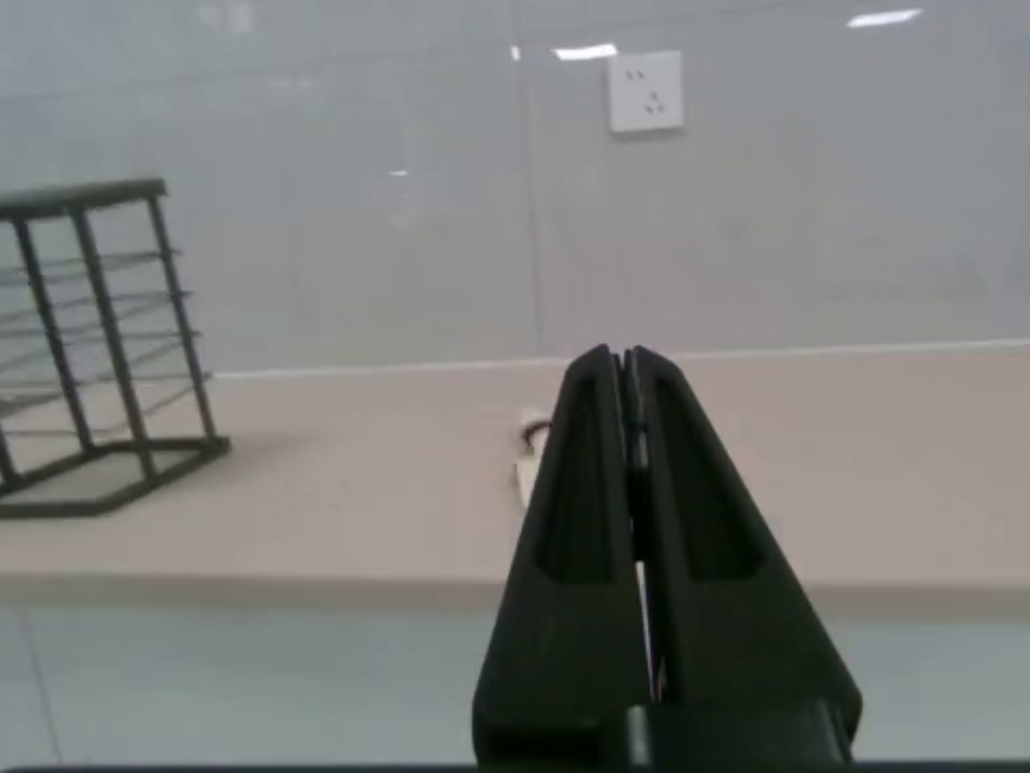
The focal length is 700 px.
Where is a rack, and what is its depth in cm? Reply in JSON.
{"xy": [155, 460], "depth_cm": 52.4}
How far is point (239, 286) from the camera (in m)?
0.970
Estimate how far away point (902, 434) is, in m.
0.539
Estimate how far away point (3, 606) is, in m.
0.402
